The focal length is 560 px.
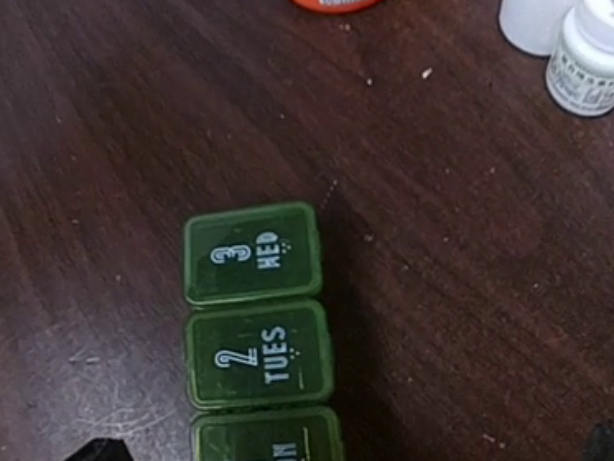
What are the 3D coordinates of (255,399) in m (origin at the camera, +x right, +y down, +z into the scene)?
(-0.014, 0.045, 0.144)

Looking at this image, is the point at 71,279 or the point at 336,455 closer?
the point at 336,455

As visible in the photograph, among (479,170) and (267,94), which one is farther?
(267,94)

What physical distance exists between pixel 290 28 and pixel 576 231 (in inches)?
5.27

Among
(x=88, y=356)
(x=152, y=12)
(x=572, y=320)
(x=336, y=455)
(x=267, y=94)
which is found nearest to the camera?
(x=336, y=455)

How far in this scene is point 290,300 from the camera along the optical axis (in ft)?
0.501

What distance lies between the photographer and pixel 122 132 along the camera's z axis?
8.24 inches

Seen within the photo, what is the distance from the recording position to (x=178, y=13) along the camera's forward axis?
0.743 feet

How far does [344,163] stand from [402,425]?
0.290 feet

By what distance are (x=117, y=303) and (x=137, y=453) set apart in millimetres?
51

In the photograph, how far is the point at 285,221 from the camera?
16.0 cm

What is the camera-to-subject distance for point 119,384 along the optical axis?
6.89 inches

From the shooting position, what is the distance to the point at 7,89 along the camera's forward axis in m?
0.229

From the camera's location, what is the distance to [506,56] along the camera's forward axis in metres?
0.195

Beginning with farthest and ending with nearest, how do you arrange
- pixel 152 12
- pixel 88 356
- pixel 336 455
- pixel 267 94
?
pixel 152 12, pixel 267 94, pixel 88 356, pixel 336 455

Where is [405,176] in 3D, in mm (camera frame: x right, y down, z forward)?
(33, -18, 185)

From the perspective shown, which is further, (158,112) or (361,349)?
(158,112)

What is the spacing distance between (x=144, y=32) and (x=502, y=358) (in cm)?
19.2

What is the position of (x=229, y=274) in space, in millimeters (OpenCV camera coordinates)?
(-22, 12, 157)

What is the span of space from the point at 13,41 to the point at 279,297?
0.196m

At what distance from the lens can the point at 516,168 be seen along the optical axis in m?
0.180

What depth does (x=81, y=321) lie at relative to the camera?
185mm
